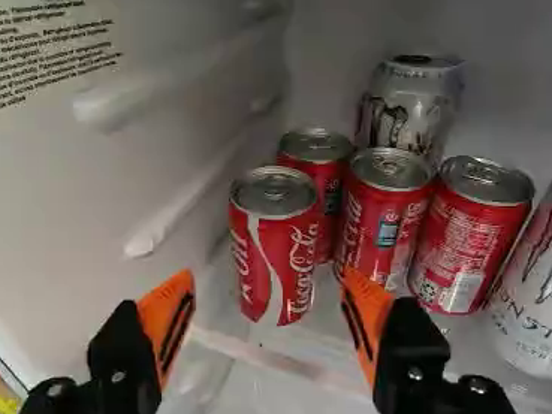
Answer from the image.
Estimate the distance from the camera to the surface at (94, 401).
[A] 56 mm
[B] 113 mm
B
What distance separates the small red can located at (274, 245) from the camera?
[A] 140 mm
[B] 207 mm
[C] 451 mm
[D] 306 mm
B
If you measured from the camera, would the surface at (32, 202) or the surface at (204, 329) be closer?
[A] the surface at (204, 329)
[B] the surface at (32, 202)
B
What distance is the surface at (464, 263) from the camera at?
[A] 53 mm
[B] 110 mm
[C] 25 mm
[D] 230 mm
D
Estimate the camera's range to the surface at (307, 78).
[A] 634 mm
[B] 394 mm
B
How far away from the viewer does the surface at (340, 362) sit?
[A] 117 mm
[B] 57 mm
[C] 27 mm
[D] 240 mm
D
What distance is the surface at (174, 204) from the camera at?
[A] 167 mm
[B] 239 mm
B
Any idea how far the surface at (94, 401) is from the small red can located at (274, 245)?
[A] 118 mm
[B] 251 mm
A
